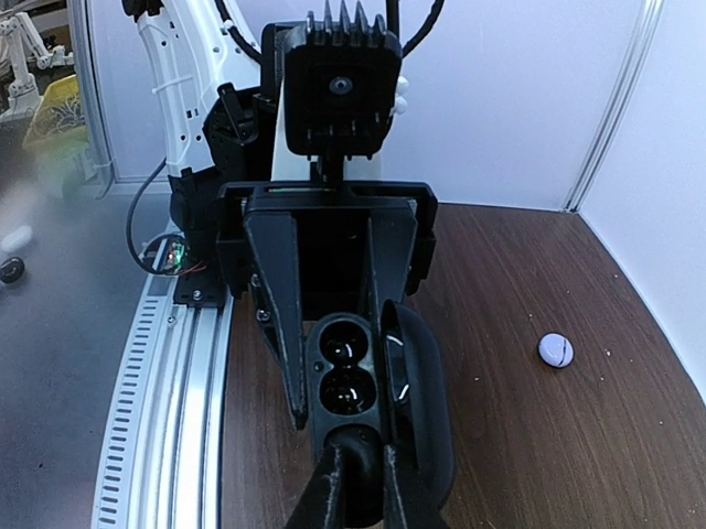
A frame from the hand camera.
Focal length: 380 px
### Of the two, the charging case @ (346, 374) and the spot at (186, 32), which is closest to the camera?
The charging case @ (346, 374).

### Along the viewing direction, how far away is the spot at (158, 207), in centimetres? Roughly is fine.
58 centimetres.

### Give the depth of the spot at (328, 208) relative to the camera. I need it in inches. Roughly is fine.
6 inches.

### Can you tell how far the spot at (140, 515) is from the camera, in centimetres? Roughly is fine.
25 centimetres.

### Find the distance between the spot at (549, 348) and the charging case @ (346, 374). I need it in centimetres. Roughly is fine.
43 centimetres.

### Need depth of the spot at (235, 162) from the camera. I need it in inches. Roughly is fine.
10 inches.

